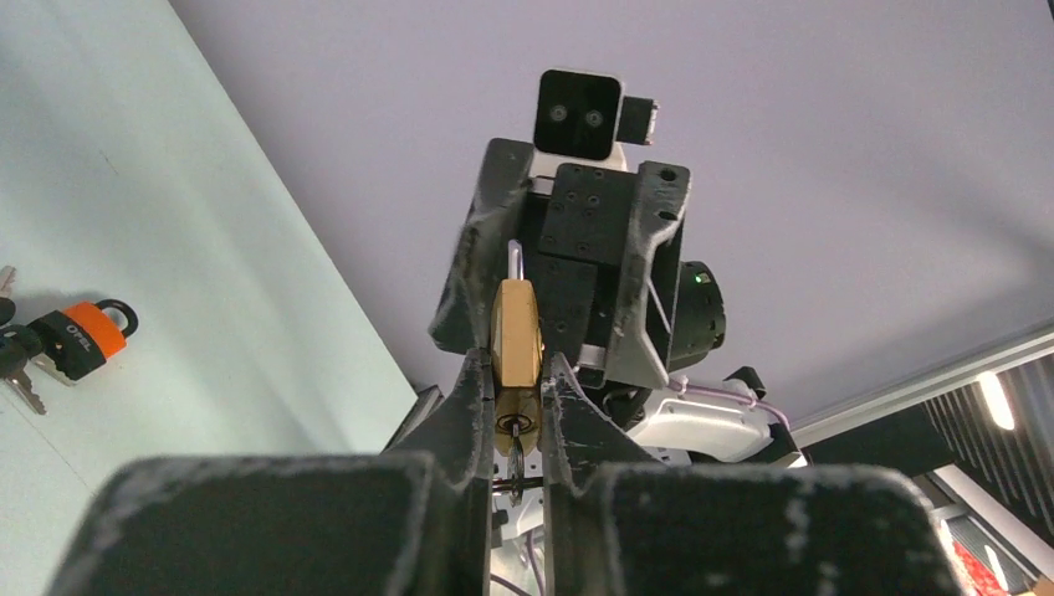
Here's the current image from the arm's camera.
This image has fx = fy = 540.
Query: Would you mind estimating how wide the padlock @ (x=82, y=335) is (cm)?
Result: It measures about 4.4 centimeters.
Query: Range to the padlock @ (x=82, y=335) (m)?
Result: 0.356 meters.
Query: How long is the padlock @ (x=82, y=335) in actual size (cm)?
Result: Around 7.0 centimeters long.
